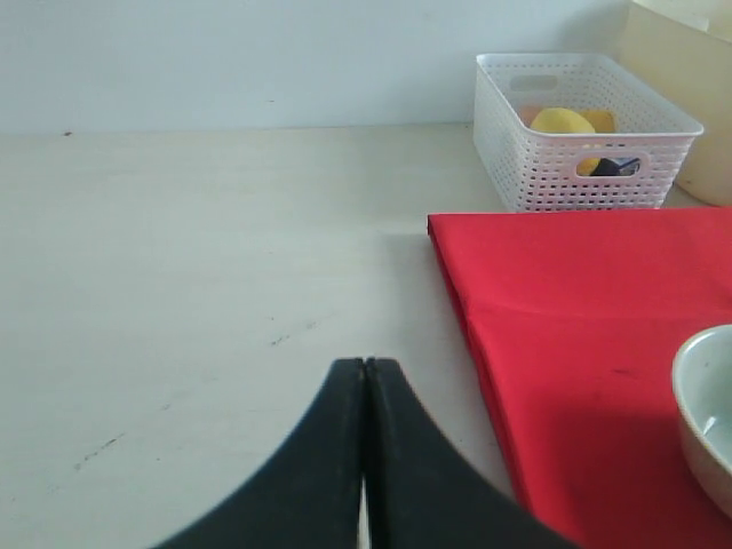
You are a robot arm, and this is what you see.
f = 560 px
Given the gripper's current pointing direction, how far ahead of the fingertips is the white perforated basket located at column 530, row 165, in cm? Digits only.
35.6
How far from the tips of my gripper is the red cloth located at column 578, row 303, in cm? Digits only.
30.2
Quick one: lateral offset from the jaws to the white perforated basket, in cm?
13.4 right
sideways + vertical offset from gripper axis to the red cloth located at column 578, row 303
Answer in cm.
14.4 right / 9.8 down
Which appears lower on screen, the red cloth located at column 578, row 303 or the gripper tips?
the gripper tips
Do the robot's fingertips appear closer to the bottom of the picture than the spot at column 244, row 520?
no
